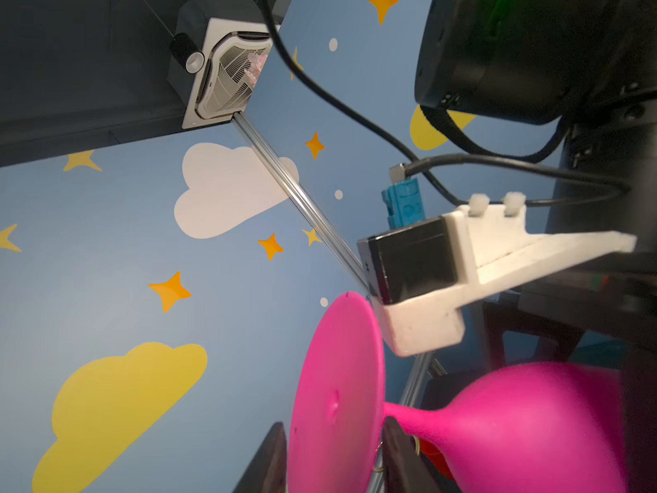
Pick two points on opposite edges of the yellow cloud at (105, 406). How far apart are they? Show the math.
Physical size ≈ 12.6 cm
Edges: (73, 373), (136, 439)
Apparent size = √((136 - 73)² + (439 - 373)²) = 91 px
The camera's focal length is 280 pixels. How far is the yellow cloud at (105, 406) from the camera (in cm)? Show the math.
Distance = focal length · physical size / apparent size = 280 · 12.6 / 91 = 38.8 cm
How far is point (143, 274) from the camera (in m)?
0.502
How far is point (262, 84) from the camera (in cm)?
70.8
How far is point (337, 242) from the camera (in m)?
0.815
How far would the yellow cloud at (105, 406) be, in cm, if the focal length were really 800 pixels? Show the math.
Distance = focal length · physical size / apparent size = 800 · 12.6 / 91 = 110.8 cm
